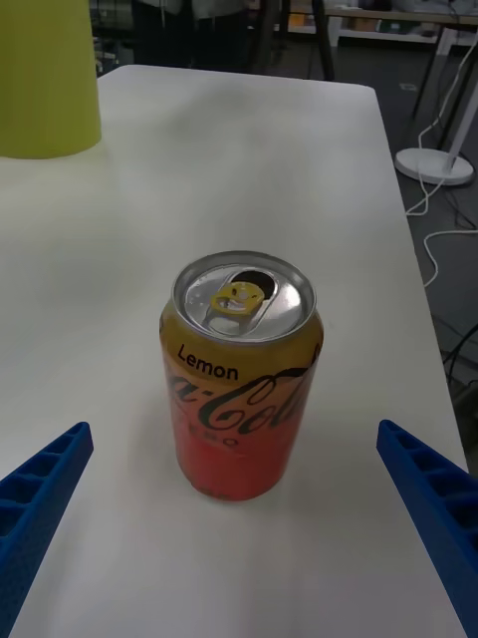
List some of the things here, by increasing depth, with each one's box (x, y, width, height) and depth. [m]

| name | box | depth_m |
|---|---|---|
| red and gold soda can | [159, 251, 165, 249] | 0.138 |
| yellow-green container | [0, 0, 101, 159] | 0.489 |
| white round stand base | [394, 148, 79, 37] | 2.480 |

